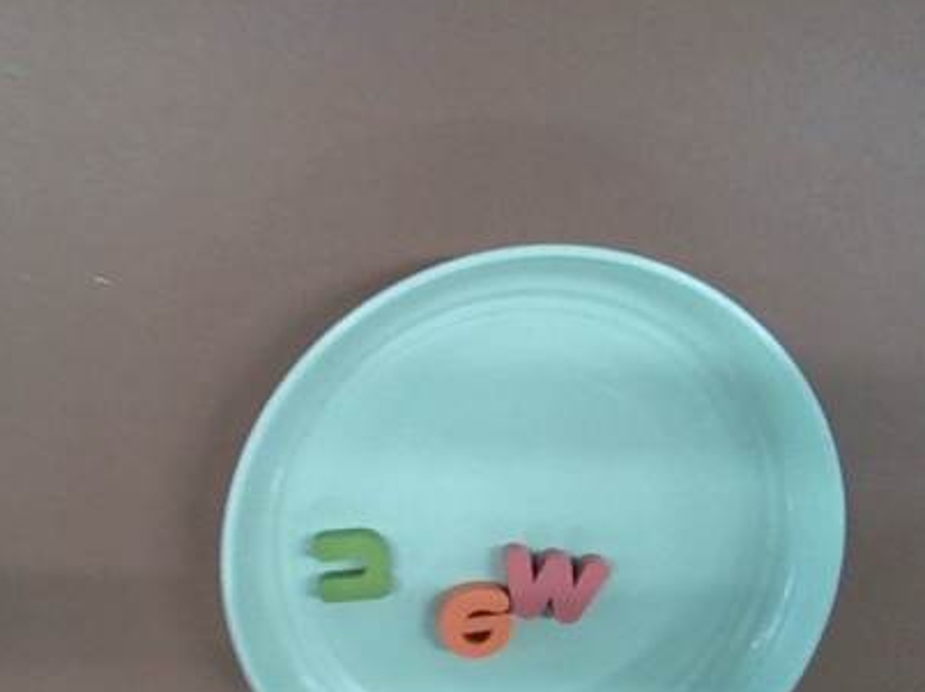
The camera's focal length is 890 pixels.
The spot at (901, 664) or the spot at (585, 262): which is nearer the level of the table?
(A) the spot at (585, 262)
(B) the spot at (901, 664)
B
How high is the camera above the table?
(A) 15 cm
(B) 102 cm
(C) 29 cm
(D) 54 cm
C
